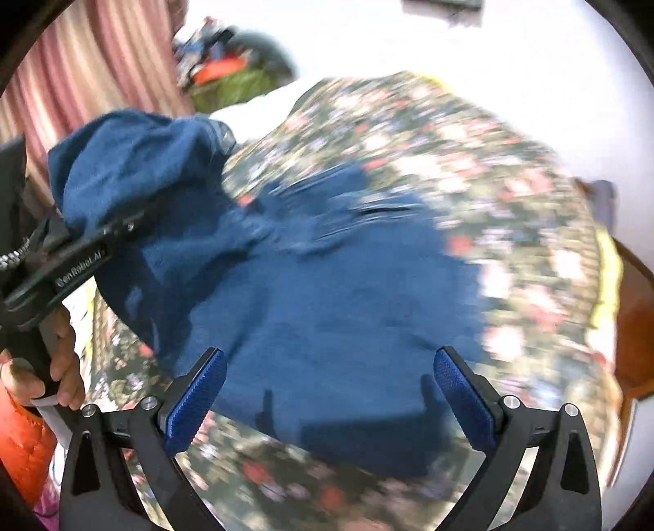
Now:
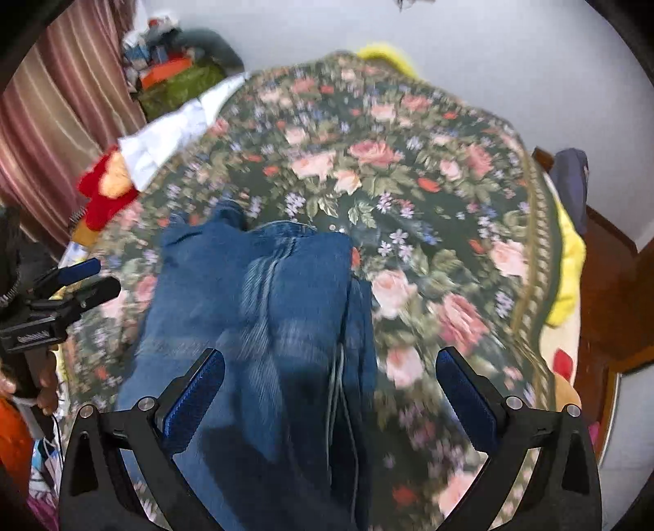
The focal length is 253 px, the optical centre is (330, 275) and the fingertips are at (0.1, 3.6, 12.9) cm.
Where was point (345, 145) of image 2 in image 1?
[423, 156]
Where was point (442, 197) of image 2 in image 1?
[511, 209]
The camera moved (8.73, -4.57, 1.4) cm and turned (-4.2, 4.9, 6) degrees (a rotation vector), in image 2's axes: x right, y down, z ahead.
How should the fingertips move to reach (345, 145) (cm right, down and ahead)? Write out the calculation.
Match in image 1: (423, 156)
Lens distortion: too large to triangulate
Depth by eye ≈ 29.2 cm
Right of the camera ≈ 2.0 cm
Down from the camera ≈ -16.6 cm
Offset = (right, down, depth) − fingertips = (2.0, -16.6, 29.2) − (0.1, 3.6, 12.9) = (1.9, -20.2, 16.3) cm
Would closing now pinch that exact spot? no
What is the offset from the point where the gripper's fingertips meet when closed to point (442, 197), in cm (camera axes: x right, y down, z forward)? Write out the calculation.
Match in image 1: (511, 209)
Lens distortion: too large to triangulate
Depth by eye ≈ 25.9 cm
Right of the camera ≈ 12.8 cm
Down from the camera ≈ -8.9 cm
Offset = (right, down, depth) − fingertips = (12.8, -8.9, 25.9) − (0.1, 3.6, 12.9) = (12.7, -12.5, 13.0) cm
Would closing now pinch that exact spot? no
